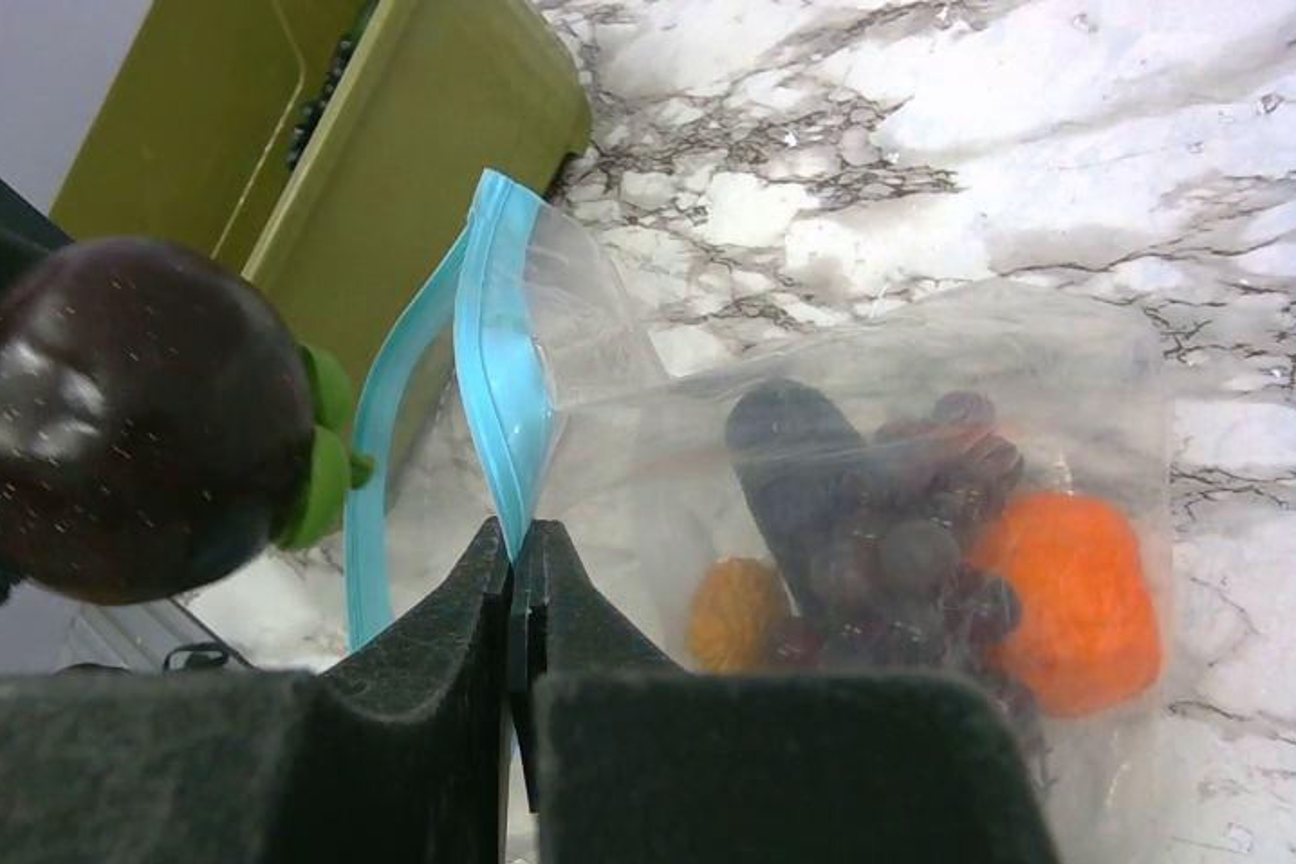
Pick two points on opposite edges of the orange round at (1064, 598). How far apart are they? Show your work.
Actual size ~ 7.6 cm
Opposite edges: (1041, 490), (1089, 711)
Apparent size = sqrt((1089 - 1041)**2 + (711 - 490)**2) = 226 px
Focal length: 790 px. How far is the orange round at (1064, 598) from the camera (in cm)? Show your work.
Depth = focal length * actual size / apparent size = 790 * 7.6 / 226 = 26.6 cm
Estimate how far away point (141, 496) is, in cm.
11.7
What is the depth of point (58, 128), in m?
0.587
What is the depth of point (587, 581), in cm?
10.9
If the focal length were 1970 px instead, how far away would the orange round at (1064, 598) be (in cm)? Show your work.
Depth = focal length * actual size / apparent size = 1970 * 7.6 / 226 = 66.2 cm
